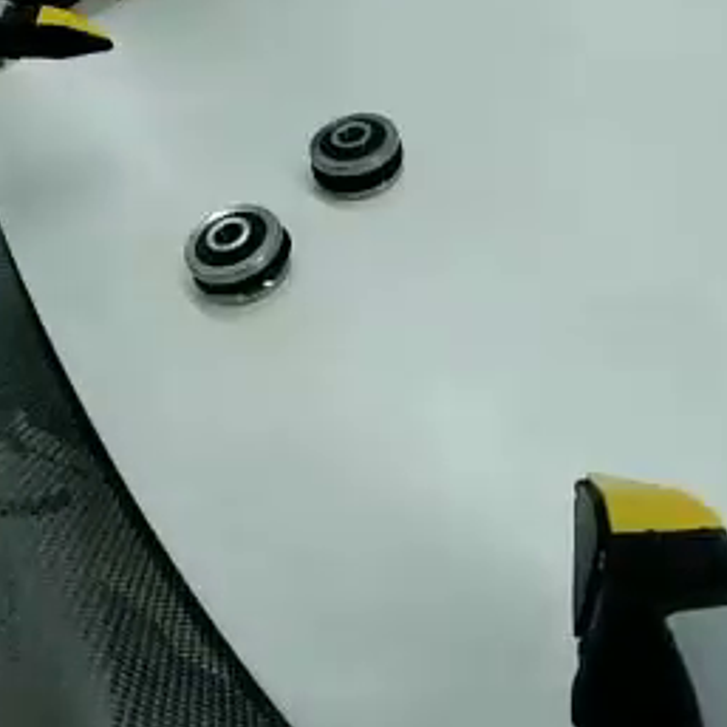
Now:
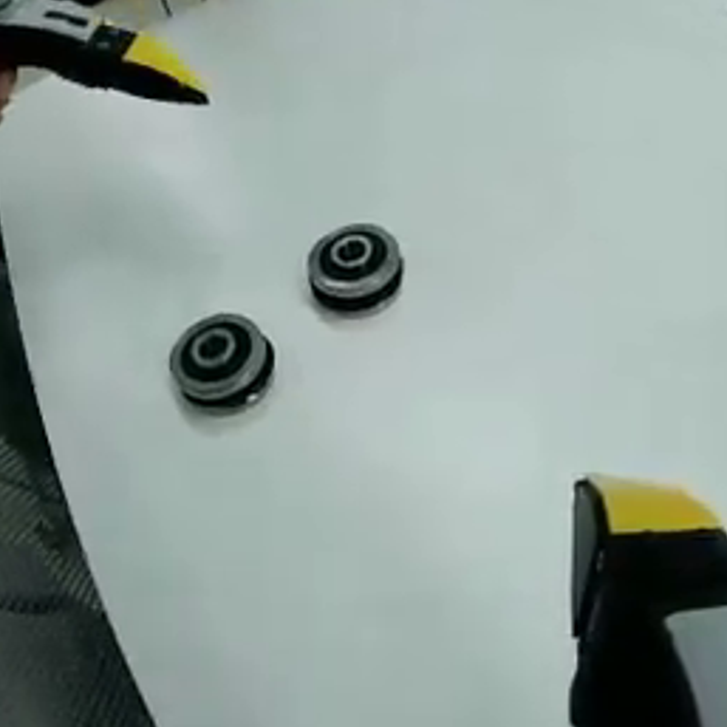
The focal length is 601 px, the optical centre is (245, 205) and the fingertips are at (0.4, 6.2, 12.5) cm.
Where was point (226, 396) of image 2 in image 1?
[244, 280]
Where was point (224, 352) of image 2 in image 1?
[240, 237]
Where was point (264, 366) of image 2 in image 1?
[280, 249]
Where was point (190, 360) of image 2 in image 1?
[206, 248]
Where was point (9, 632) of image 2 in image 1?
[30, 537]
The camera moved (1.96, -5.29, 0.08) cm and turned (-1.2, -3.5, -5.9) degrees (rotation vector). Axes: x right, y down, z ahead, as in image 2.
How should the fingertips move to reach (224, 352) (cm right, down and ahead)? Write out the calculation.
In image 1: (240, 237)
Lens distortion: small
With the camera's turn undone = (240, 237) rotated by (1.2, 3.5, 5.9) degrees = (274, 226)
Disparity in y = 226 - 352 = -126 px
Pixels from centre = 226 - 205 = 21 px
Depth = (focal length × move down - pixels from centre × move ahead) / disparity = (601 × (-5.29) - 21 × 0.08) / (-126) = (-3179.29 - 1.68) / (-126) = -3180.97 / (-126) = 25.2 cm
Right of the camera = (x - centre x) × depth / focal length = (224 - 245) × 25.2 / 601 = -0.9 cm
Down from the camera = (y - centre y) × depth / focal length = (352 - 205) × 25.2 / 601 = 6.2 cm
Offset = (right, down, depth) - fingertips = (-0.9, 6.2, 25.2) - (0.4, 6.2, 12.5) = (-1.3, 0.0, 12.7) cm
Between the fingers? no
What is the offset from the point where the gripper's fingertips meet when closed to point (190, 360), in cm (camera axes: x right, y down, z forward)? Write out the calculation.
In image 1: (206, 248)
Lens distortion: small
With the camera's turn undone = (206, 248) rotated by (1.2, 3.5, 5.9) degrees = (239, 233)
Disparity in y = 233 - 360 = -127 px
Pixels from centre = 233 - 205 = 28 px
Depth = (focal length × move down - pixels from centre × move ahead) / disparity = (601 × (-5.29) - 28 × 0.08) / (-127) = (-3179.29 - 2.24) / (-127) = -3181.53 / (-127) = 25.1 cm
Right of the camera ≈ -2.3 cm
Down from the camera ≈ 6.6 cm
Offset = (right, down, depth) - fingertips = (-2.3, 6.6, 25.1) - (0.4, 6.2, 12.5) = (-2.7, 0.4, 12.6) cm
Between the fingers? no
